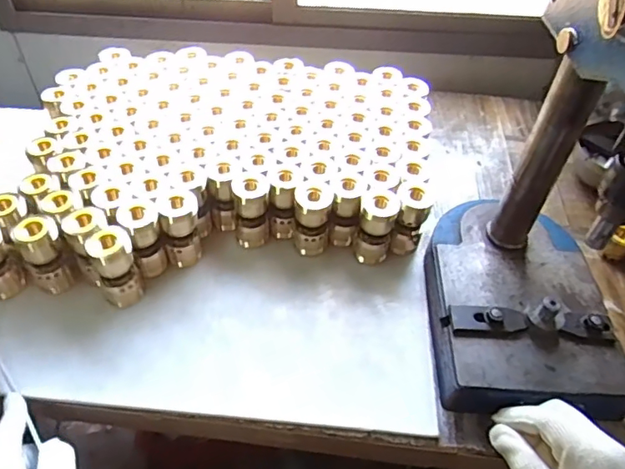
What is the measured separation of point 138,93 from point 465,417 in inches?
21.96

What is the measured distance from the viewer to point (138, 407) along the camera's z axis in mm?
517

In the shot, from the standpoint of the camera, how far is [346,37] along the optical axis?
0.81 meters

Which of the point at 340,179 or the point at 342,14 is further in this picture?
the point at 342,14

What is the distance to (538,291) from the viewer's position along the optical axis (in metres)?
0.57

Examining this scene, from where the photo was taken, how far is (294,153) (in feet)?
2.08

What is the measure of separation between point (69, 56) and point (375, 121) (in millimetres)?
579

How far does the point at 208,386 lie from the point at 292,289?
13.8 centimetres

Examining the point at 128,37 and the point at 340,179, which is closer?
the point at 340,179

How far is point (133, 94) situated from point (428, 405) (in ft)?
1.74

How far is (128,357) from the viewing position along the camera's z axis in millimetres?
543

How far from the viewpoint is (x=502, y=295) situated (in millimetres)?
567

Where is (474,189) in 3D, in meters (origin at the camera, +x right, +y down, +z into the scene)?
(0.227, -0.065, 0.740)

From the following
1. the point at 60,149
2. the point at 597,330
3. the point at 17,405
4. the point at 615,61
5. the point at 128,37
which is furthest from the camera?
the point at 128,37

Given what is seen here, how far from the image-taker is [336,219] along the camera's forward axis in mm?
638

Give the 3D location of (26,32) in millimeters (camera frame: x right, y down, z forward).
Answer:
(-491, -346, 872)

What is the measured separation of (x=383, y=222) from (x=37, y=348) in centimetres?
38.3

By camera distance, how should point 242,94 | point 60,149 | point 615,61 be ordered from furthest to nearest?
point 242,94 → point 60,149 → point 615,61

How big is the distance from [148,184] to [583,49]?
442 millimetres

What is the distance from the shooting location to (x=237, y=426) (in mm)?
522

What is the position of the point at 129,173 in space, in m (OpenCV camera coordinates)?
(-0.212, -0.072, 0.604)

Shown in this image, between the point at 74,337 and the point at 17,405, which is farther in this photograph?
the point at 74,337

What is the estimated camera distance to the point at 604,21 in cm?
34.0
